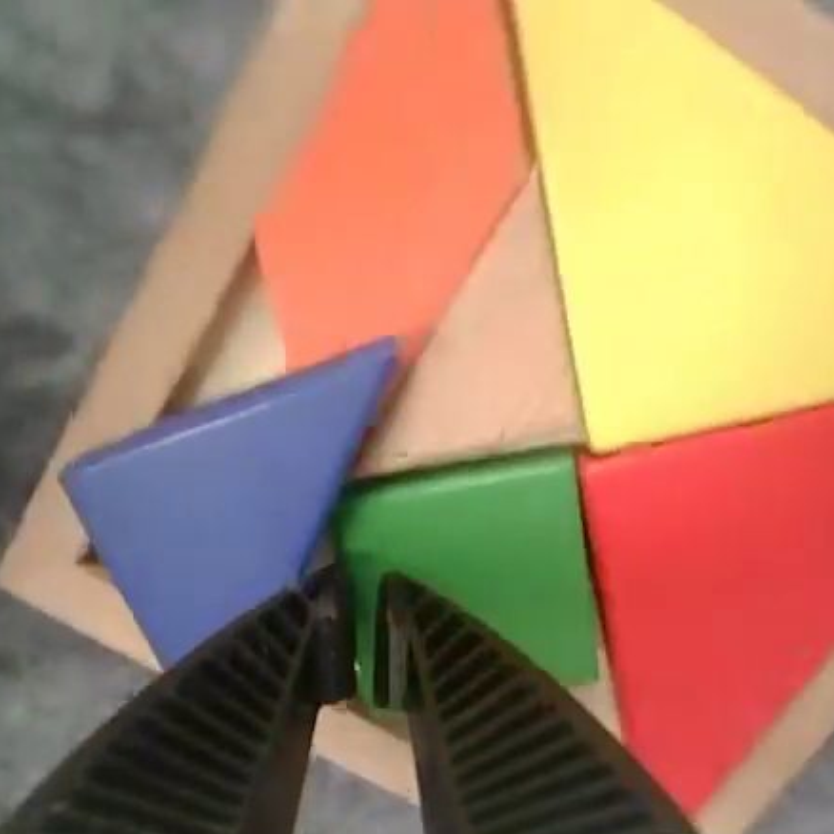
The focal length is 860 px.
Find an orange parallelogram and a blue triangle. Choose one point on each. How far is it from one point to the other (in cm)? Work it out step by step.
Orange parallelogram: at (398, 172), depth ≈ 11.1 cm
Blue triangle: at (219, 503), depth ≈ 10.9 cm
Offset in the image plane ≈ 4.8 cm
Depth offset = 11.1 − 10.9 = 0.2 cm
Straight-line distance = √(offset in the image plane² + depth offset²) = √(4.8² + 0.2²) = 4.8 cm
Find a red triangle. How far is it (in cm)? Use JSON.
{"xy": [751, 553], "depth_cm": 12.0}
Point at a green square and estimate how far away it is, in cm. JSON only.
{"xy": [484, 543], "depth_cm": 11.8}
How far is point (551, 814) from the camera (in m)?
0.082
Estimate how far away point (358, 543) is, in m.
0.120
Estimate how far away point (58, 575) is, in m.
0.122
